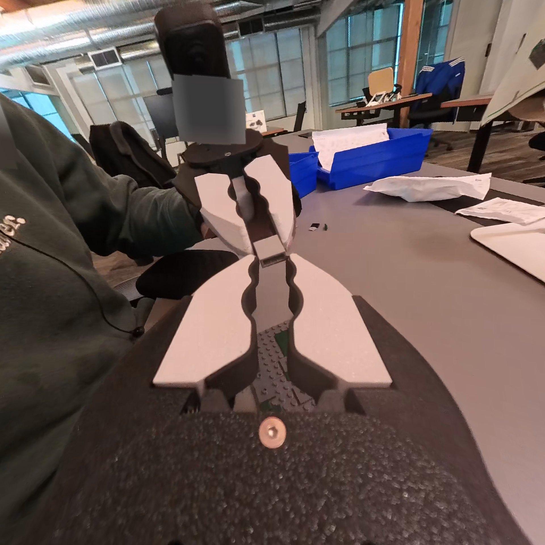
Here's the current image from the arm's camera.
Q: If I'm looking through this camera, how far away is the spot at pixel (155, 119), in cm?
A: 431.8
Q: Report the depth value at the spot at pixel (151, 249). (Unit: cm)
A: 40.3
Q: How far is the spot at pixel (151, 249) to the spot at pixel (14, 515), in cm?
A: 32.4
